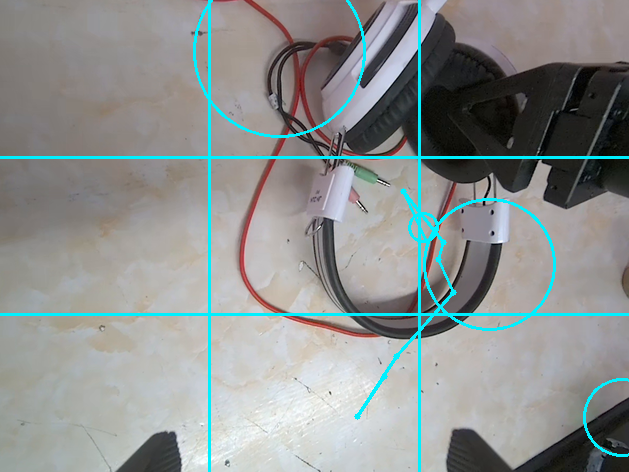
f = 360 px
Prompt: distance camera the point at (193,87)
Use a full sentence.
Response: Measured from the camera, the point at (193,87) is 26.5 centimeters away.

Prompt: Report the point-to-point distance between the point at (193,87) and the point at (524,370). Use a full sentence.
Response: The actual distance between the point at (193,87) and the point at (524,370) is close to 39.1 centimeters.

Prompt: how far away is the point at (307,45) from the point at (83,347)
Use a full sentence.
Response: As the crow flies, the point at (83,347) to the point at (307,45) is 26.6 centimeters.

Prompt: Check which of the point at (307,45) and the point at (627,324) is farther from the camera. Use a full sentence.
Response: In terms of distance to the camera, between the point at (307,45) and the point at (627,324) the larger belongs to the point at (627,324).

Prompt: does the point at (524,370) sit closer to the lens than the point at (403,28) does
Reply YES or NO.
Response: NO.

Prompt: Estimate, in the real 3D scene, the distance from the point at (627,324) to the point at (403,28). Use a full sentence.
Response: A straight line from the point at (627,324) to the point at (403,28) would be 42.9 centimeters long.

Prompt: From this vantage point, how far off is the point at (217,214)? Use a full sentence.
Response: The distance from the camera to the point at (217,214) is 26.4 centimeters.

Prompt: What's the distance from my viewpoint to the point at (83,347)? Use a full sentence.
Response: The point at (83,347) sits 22.6 centimeters from the camera.

